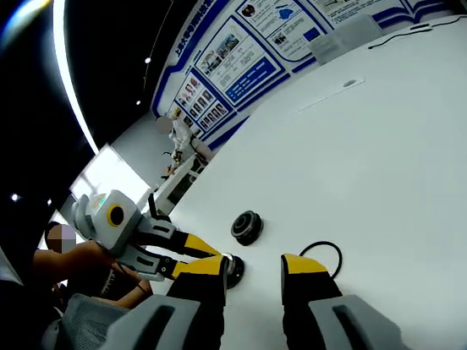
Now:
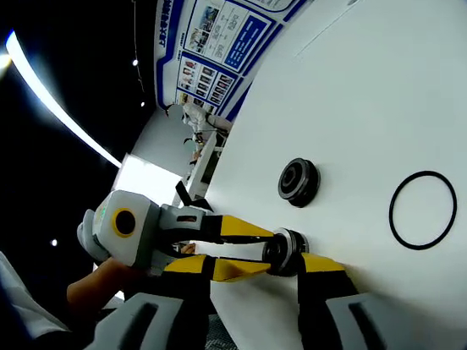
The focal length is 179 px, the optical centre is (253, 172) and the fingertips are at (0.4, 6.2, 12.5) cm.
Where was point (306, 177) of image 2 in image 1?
[252, 225]
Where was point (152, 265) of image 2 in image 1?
[124, 255]
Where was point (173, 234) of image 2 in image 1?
[147, 237]
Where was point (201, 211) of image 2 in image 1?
[173, 227]
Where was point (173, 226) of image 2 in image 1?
[149, 231]
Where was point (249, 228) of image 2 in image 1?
[207, 247]
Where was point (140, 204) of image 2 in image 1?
[129, 206]
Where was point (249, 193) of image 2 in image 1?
[208, 224]
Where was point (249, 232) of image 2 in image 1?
[203, 251]
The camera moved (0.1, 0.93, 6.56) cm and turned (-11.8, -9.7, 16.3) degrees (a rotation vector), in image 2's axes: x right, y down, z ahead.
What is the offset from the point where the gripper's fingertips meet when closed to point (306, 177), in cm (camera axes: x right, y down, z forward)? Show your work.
Same point in image 1: (252, 225)
Lens distortion: small
With the camera's turn undone = (252, 225) rotated by (11.8, 9.7, -16.3) degrees = (291, 182)
Disparity in x = 291 − 306 = -15 px
Pixels from centre = 291 − 253 = 38 px
Depth = (focal length × move right − pixels from centre × move ahead) / disparity = (179 × 0.1 − 38 × 6.56) / (-15) = (17.9 − 249.28) / (-15) = -231.38 / (-15) = 15.4 cm
Right of the camera = (x − centre x) × depth / focal length = (306 − 253) × 15.4 / 179 = 4.6 cm
Down from the camera = (y − centre y) × depth / focal length = (177 − 172) × 15.4 / 179 = 0.4 cm
Offset = (right, down, depth) − fingertips = (4.6, 0.4, 15.4) − (0.4, 6.2, 12.5) = (4.2, -5.8, 2.9) cm
Between the fingers? no
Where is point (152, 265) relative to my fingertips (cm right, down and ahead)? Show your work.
Same point in image 1: (124, 255)
Lens distortion: too large to triangulate
Estimated depth ≈ 14.1 cm
Right of the camera ≈ -10.1 cm
Down from the camera ≈ 9.4 cm
Offset = (right, down, depth) − fingertips = (-10.1, 9.4, 14.1) − (0.4, 6.2, 12.5) = (-10.5, 3.2, 1.6) cm
Between the fingers? no
